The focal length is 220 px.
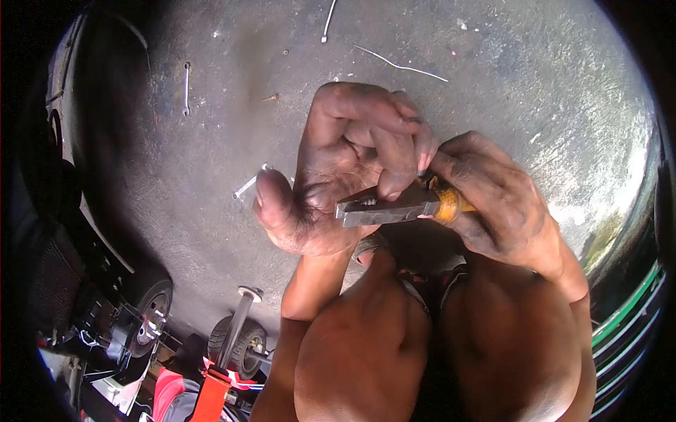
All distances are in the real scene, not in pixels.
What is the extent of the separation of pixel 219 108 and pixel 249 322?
114.8cm

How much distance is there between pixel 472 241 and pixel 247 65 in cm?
48.6

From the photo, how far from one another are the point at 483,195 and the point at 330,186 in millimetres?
98

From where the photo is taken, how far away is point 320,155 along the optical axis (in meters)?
0.118

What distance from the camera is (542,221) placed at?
0.112 meters

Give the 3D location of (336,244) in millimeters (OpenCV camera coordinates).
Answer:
(-3, 19, 149)

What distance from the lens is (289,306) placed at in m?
0.295

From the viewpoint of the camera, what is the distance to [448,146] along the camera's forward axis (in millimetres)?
159

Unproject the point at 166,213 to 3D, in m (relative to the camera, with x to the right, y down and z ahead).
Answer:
(-0.740, -0.013, 0.690)

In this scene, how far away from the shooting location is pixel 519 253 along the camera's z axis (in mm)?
122

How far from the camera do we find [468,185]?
11.9 cm

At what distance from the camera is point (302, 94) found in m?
0.371

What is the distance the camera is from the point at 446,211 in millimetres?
126

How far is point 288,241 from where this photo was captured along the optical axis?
123 mm

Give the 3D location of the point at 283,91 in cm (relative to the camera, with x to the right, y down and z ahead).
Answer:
(-11.8, -25.2, 37.0)
